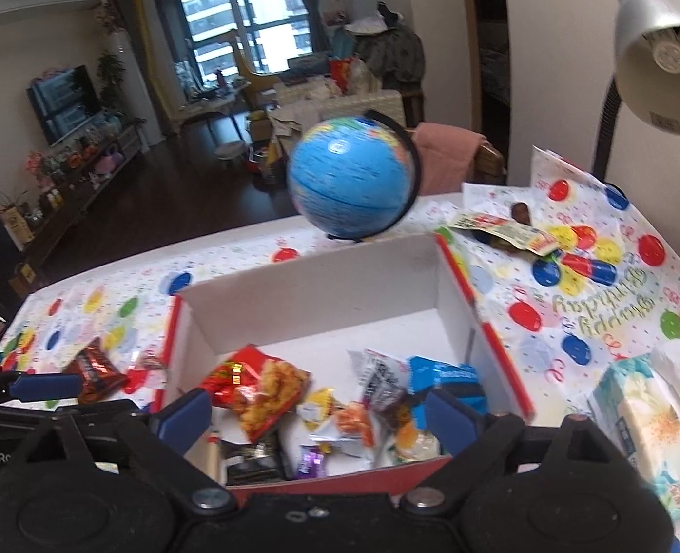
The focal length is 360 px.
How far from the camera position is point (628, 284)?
36.3 centimetres

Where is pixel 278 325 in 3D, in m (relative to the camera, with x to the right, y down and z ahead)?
(-0.070, 0.055, 0.409)

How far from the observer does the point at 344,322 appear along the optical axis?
0.421 metres

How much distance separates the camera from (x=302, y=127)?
5.974 ft

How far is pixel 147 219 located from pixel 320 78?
5.333ft

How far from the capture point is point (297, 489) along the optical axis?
0.201 m

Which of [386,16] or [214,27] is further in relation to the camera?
[214,27]

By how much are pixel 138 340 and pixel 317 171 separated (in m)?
0.352

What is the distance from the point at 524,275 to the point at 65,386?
50.9 cm

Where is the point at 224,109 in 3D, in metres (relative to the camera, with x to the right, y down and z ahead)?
(-1.055, -1.597, 3.065)

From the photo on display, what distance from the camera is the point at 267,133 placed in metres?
2.906

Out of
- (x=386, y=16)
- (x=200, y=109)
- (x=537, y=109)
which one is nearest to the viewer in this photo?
(x=537, y=109)

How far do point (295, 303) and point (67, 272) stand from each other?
103.88 inches

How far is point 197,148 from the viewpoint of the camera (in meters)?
3.528

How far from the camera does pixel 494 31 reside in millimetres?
3570

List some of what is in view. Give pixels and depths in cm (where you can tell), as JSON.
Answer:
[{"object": "tissue pack", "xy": [654, 415]}, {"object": "small purple sweet", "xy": [310, 460], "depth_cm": 30.1}]

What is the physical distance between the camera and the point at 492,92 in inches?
116.66

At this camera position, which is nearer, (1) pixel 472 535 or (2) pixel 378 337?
(1) pixel 472 535
